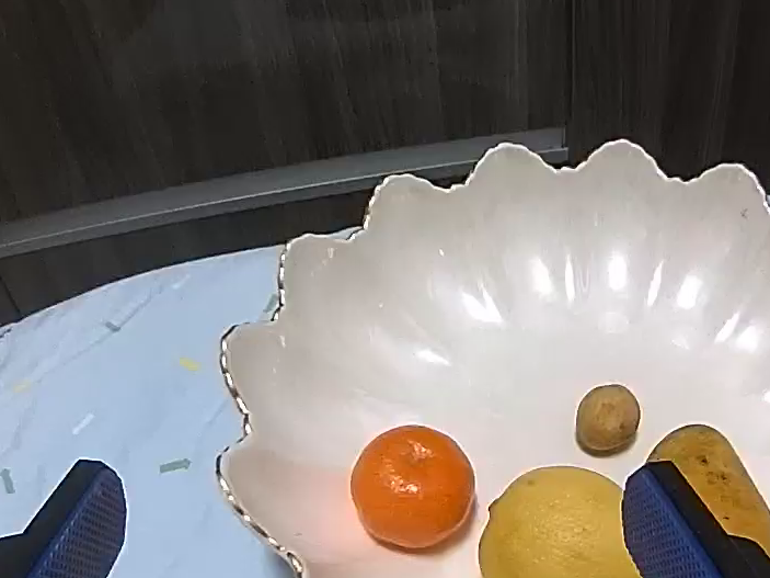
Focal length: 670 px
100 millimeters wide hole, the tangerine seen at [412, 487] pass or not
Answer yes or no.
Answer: yes
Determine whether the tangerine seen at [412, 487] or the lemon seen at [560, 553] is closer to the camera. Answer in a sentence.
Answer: Comparing the tangerine seen at [412, 487] with the lemon seen at [560, 553], the nearer to the camera is the lemon.
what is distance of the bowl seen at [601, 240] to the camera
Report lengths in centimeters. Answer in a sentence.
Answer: In this image, the depth of the bowl seen at [601, 240] is roughly 33.2 centimeters.
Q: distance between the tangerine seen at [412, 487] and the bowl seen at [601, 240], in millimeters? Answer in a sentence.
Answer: As the crow flies, the tangerine seen at [412, 487] to the bowl seen at [601, 240] is 174 millimeters.
